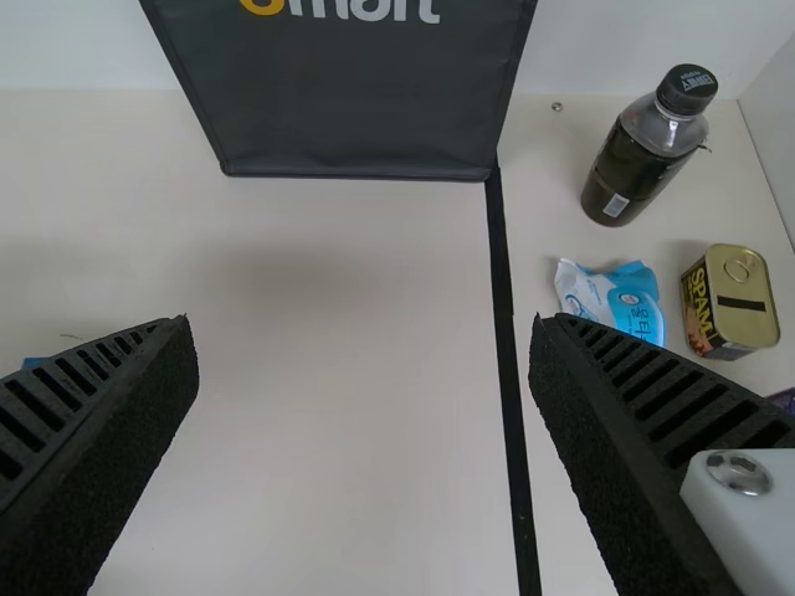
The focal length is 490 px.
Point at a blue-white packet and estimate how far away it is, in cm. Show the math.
Pixel: (616, 299)
Opposite edges: (559, 302), (658, 303)
Span in pixels = sqrt((658 - 559)**2 + (303 - 302)**2) = 99 px
Real span ~ 8.5 cm
Depth = focal length * real span / span in pixels = 490 * 8.5 / 99 = 42.1 cm
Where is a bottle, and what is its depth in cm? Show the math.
Pixel: (634, 163)
Opposite edges: (584, 211), (714, 76)
Span in pixels = sqrt((714 - 584)**2 + (211 - 76)**2) = 187 px
Real span ~ 17.0 cm
Depth = focal length * real span / span in pixels = 490 * 17.0 / 187 = 44.5 cm
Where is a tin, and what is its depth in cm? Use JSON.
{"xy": [734, 302], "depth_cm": 44.3}
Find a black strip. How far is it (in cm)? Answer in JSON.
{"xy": [508, 335], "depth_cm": 47.0}
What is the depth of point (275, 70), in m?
0.414
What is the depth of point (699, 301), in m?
0.462
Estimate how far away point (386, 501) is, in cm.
40.4
